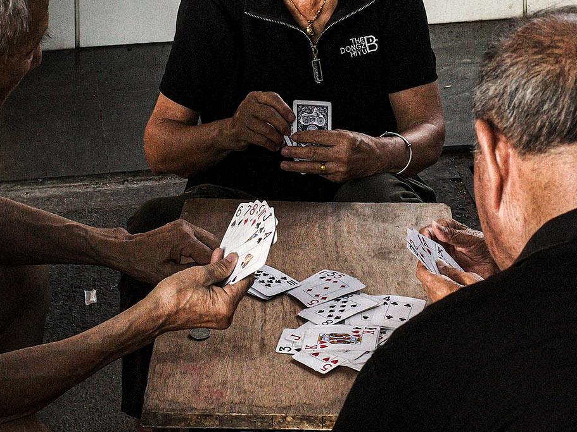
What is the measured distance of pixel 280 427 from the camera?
2.01 meters

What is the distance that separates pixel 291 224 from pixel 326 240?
0.11m

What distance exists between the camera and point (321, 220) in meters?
2.76

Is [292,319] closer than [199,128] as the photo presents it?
Yes

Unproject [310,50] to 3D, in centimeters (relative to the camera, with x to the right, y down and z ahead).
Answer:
(6, -46, 327)

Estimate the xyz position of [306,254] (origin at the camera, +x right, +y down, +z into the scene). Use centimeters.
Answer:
(4, 8, 258)

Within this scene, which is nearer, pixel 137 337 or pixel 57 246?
pixel 137 337

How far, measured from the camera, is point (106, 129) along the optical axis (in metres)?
5.57

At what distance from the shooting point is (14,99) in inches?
234

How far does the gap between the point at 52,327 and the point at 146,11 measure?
2985 mm

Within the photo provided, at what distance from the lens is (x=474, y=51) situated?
6.32 metres

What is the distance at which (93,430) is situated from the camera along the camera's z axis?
3495mm

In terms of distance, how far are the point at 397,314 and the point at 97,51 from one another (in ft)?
15.1

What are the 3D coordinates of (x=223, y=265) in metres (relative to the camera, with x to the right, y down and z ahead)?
(-0.13, 0.10, 2.36)

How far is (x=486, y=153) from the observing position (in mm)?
1655

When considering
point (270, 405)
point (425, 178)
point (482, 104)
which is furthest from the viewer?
point (425, 178)

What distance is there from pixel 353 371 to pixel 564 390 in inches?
31.0

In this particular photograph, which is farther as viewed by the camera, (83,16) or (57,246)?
(83,16)

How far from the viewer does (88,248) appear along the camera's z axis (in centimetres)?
285

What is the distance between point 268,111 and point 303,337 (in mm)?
931

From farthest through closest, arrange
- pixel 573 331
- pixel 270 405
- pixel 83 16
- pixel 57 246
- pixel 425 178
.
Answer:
pixel 83 16, pixel 425 178, pixel 57 246, pixel 270 405, pixel 573 331

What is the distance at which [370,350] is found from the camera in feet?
7.12

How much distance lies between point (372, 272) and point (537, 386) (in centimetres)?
115
